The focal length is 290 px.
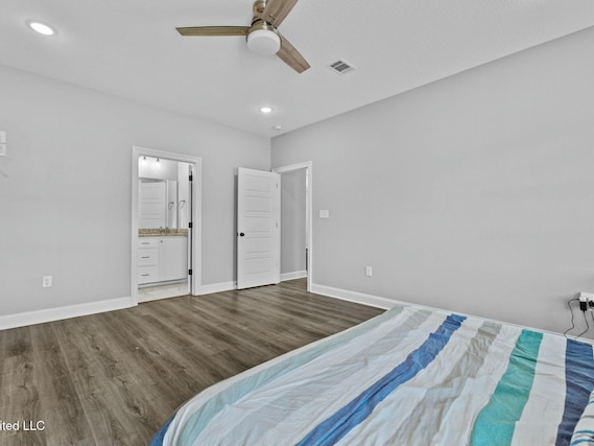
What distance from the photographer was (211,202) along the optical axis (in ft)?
15.5

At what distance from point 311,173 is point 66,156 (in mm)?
3302

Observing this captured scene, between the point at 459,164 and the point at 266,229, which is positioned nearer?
the point at 459,164

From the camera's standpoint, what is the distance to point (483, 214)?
124 inches

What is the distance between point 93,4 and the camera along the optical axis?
2208 millimetres

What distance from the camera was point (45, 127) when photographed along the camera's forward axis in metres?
3.25

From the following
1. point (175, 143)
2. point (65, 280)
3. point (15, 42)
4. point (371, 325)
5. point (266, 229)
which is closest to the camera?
point (371, 325)

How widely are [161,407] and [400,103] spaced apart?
3964 mm

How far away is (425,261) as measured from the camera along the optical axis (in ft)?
11.7

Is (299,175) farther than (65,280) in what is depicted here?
Yes

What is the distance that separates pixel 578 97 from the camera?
2.67 meters

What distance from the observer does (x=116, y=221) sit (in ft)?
12.3

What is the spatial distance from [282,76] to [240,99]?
82 centimetres

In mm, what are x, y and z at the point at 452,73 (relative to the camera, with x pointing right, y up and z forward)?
(1719, 1655, 3321)

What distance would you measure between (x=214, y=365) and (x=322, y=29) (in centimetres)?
292

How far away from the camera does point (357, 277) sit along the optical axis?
422 cm

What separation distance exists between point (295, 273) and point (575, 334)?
4206mm

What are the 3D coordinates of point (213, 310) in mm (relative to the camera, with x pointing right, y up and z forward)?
(-1064, -1113, 3700)

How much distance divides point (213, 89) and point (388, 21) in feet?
6.92

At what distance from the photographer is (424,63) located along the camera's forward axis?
3.08 metres

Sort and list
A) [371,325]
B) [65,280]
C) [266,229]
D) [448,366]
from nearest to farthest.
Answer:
1. [448,366]
2. [371,325]
3. [65,280]
4. [266,229]

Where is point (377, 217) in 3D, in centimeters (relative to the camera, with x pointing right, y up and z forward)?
(108, 7, 402)
